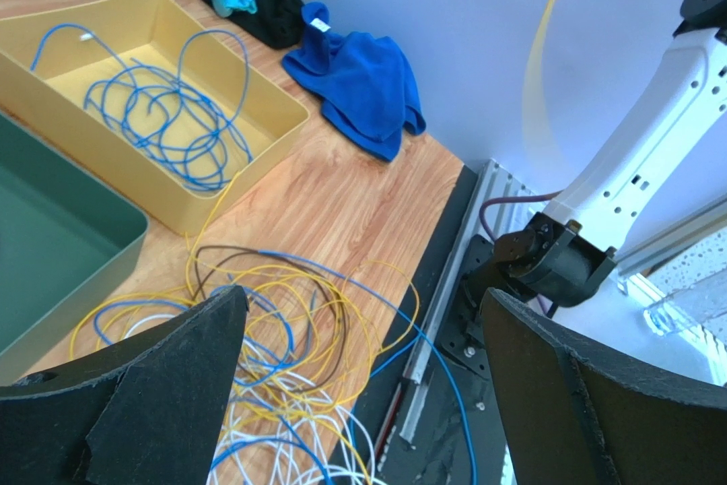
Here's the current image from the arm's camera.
### Where is the green tray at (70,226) left-right relative to the gripper fingers, and how far?
left by 8.7 inches

